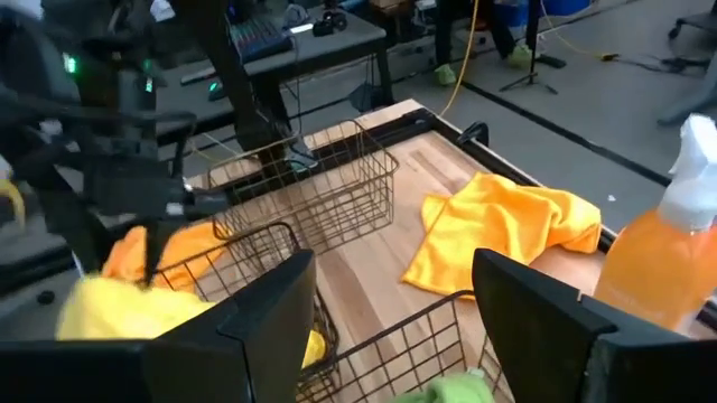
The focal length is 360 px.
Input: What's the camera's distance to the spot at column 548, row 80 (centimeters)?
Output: 292.4
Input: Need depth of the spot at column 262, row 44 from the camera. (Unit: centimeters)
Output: 108.1
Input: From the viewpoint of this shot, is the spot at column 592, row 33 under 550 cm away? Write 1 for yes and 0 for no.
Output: 1
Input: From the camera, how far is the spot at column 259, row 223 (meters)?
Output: 0.704
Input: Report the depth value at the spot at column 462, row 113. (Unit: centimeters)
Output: 273.5
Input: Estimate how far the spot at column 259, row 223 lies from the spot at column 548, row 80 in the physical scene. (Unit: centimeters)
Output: 296.4
